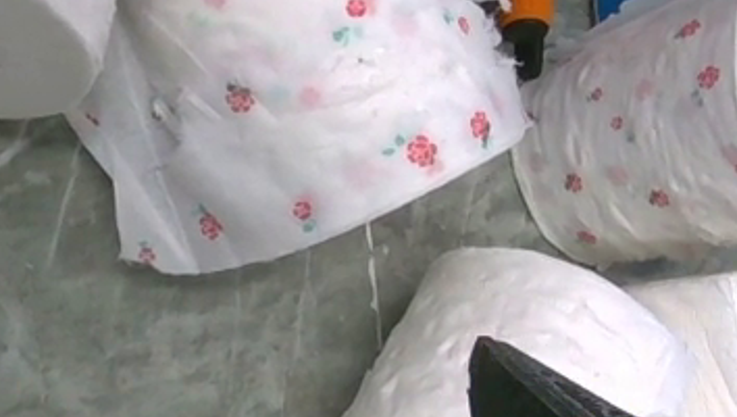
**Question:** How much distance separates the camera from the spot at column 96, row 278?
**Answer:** 30.4 cm

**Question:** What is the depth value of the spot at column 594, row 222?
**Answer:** 43.4 cm

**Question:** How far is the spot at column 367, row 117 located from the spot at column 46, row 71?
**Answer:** 9.2 cm

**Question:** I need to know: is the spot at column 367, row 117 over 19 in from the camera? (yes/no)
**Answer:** no

